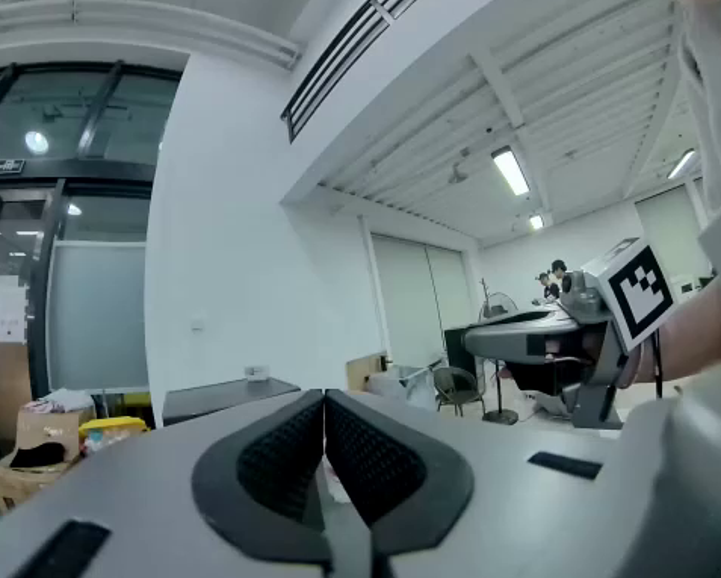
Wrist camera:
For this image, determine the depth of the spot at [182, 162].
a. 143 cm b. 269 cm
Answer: a
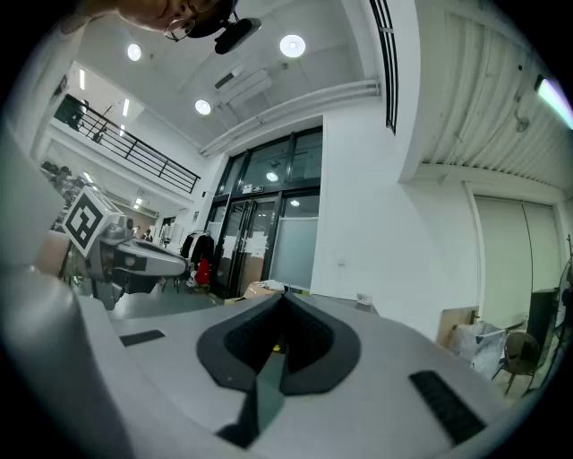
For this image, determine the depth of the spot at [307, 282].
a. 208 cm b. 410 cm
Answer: a
